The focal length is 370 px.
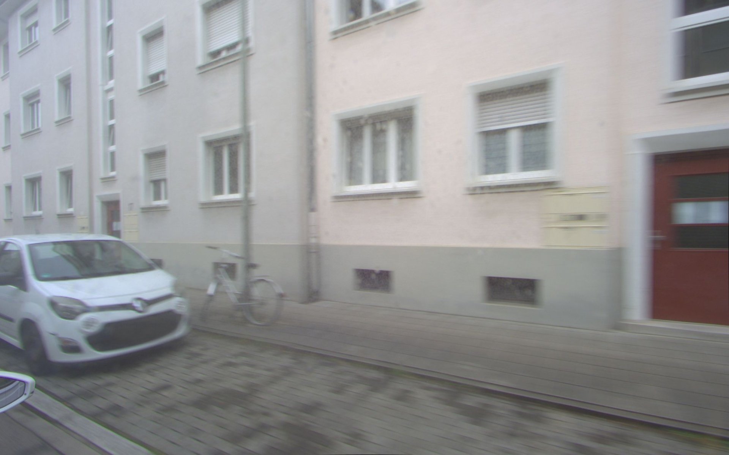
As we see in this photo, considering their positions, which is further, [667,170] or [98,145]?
[98,145]

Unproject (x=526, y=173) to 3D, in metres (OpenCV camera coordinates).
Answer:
(2.47, -0.90, 5.68)

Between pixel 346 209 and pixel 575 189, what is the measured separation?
3.85 metres

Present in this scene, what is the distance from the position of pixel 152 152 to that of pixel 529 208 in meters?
9.69

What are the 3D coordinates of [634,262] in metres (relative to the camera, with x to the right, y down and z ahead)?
(3.53, 0.35, 4.88)

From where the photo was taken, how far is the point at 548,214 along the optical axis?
5.34m

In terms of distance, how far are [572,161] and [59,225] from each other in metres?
15.9

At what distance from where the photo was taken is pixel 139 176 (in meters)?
10.4

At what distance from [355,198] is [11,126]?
19.3m

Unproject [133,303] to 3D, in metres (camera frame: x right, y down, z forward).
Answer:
(-2.65, 0.76, 4.26)

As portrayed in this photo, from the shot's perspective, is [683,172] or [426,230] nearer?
[683,172]

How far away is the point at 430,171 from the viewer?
627cm

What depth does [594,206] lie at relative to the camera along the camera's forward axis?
16.6 ft

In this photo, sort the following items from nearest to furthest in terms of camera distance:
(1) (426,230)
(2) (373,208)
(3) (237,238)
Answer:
(1) (426,230)
(2) (373,208)
(3) (237,238)

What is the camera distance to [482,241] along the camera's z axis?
5.87 m

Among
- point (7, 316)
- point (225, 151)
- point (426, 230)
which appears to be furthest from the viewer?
point (225, 151)

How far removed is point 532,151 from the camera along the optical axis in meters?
5.67

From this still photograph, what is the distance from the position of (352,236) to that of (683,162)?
5.00 metres

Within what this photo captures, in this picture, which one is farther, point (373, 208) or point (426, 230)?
point (373, 208)

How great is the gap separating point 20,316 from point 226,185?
16.6ft

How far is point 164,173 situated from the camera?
33.0 ft

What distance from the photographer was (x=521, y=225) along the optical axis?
18.2 feet

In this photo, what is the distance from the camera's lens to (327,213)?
743 centimetres
